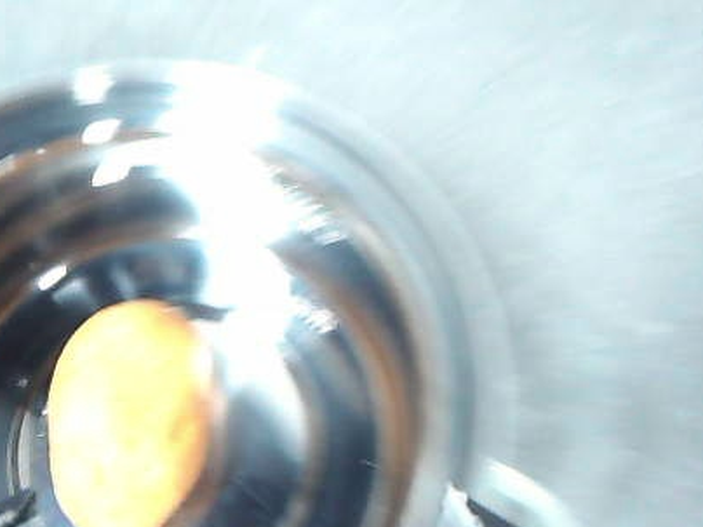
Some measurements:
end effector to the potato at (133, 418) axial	0.126 m.
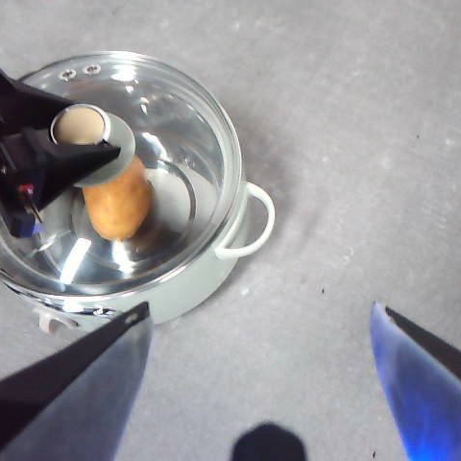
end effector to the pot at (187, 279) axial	0.212 m.
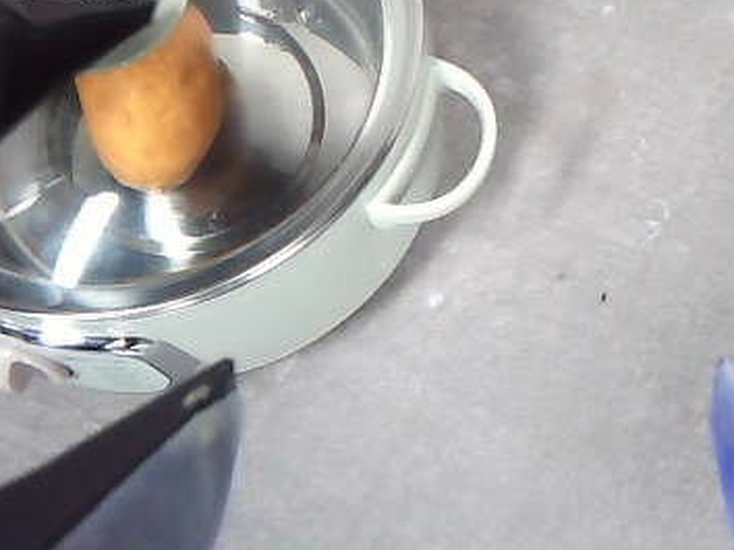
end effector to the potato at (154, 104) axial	0.267 m.
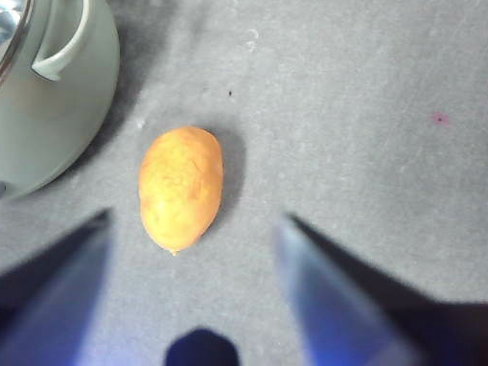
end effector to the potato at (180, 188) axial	0.152 m.
